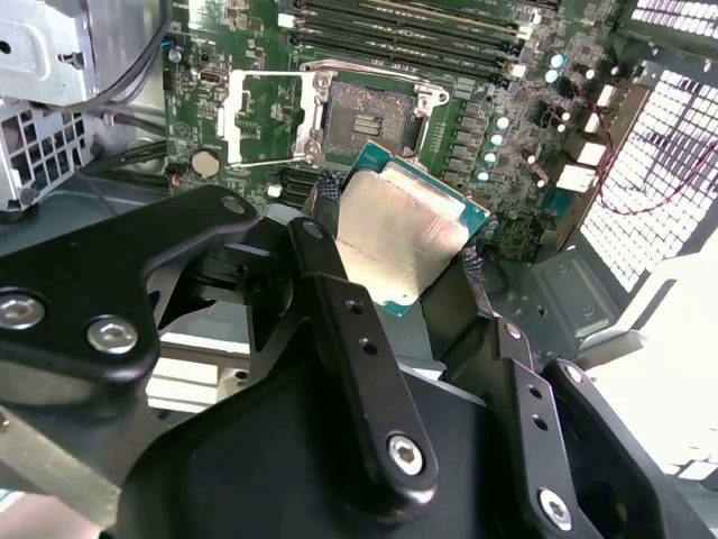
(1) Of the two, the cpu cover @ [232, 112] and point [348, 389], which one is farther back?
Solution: The cpu cover @ [232, 112] is further.
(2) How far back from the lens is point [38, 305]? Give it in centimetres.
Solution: Point [38, 305] sits about 6.0 cm away.
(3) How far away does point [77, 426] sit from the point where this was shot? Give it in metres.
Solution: About 0.059 m.
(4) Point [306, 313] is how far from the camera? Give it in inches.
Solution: Point [306, 313] sits about 3.5 in away.
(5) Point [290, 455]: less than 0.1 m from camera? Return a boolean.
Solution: True
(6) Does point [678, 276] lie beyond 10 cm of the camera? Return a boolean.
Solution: True
